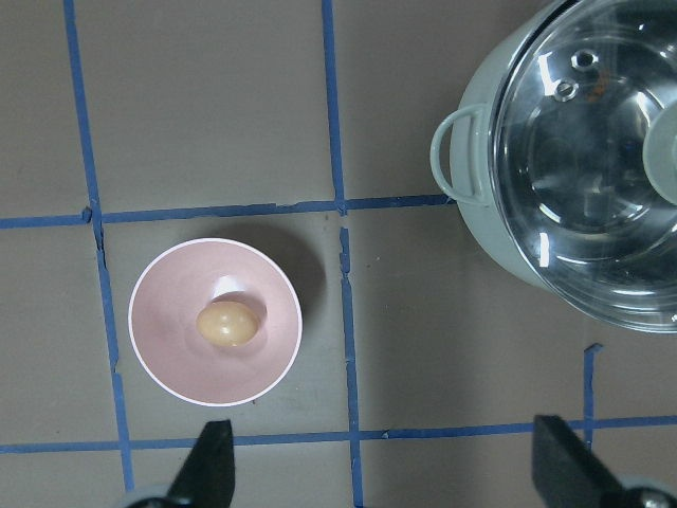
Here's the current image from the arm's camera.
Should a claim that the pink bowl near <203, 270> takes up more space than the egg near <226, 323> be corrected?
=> No.
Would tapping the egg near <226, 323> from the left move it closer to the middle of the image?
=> Yes.
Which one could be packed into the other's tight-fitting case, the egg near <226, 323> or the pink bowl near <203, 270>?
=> The egg.
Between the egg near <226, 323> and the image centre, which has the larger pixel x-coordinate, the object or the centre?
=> The centre.
